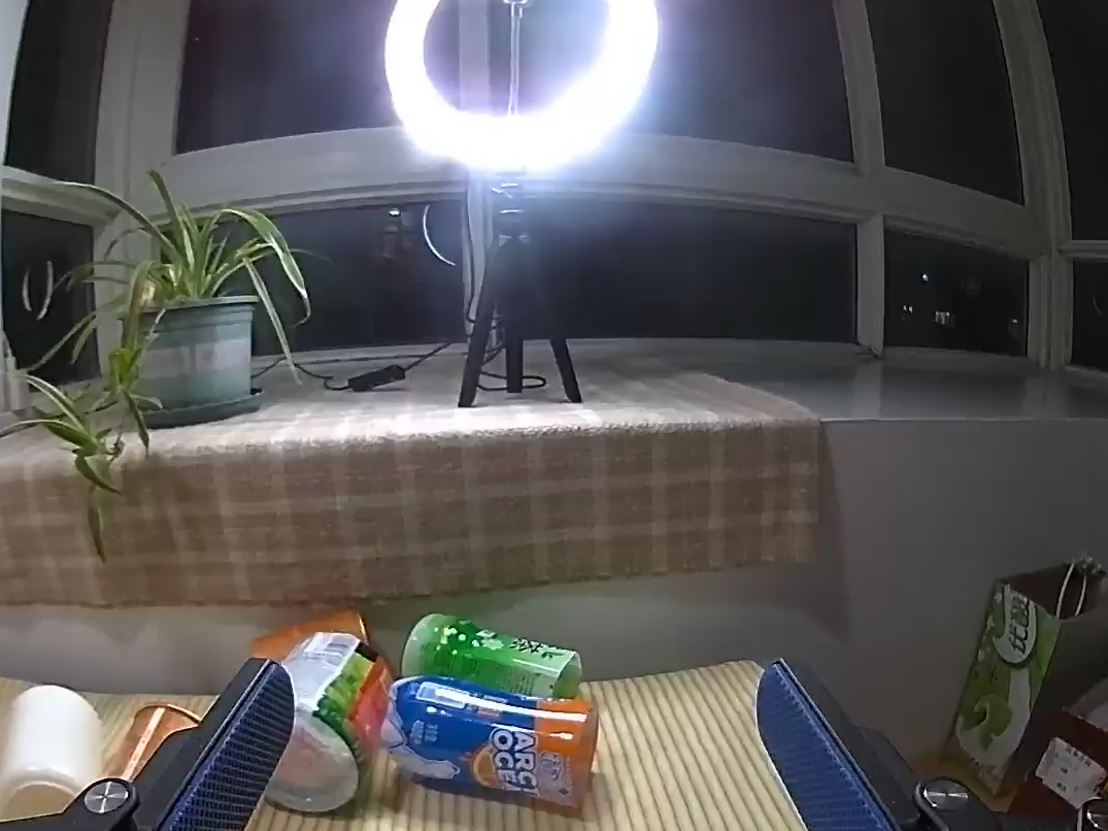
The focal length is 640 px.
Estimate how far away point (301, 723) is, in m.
0.31
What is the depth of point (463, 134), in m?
0.50
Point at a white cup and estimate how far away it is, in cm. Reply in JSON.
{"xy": [53, 736], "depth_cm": 27.1}
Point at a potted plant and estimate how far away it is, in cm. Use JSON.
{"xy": [178, 363], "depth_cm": 51.7}
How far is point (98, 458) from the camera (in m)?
0.37
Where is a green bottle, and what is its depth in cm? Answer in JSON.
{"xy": [447, 647], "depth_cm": 41.5}
